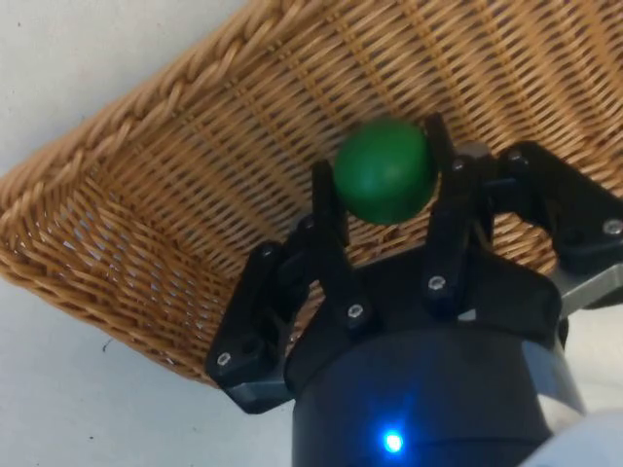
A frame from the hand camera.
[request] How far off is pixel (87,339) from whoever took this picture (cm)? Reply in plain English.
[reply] Seen from the camera, pixel (87,339) lies at a depth of 39.3 cm.
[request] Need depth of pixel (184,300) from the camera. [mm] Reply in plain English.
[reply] The range from the camera to pixel (184,300) is 317 mm.
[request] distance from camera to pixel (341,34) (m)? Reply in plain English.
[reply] Seen from the camera, pixel (341,34) lies at a depth of 0.239 m.
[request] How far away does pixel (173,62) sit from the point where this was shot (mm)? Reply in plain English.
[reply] Measured from the camera, pixel (173,62) is 195 mm away.
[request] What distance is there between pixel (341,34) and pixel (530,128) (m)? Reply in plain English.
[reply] A string stretched from pixel (341,34) to pixel (530,128) would measure 0.100 m.
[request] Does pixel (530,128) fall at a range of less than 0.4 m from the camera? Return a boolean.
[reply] true
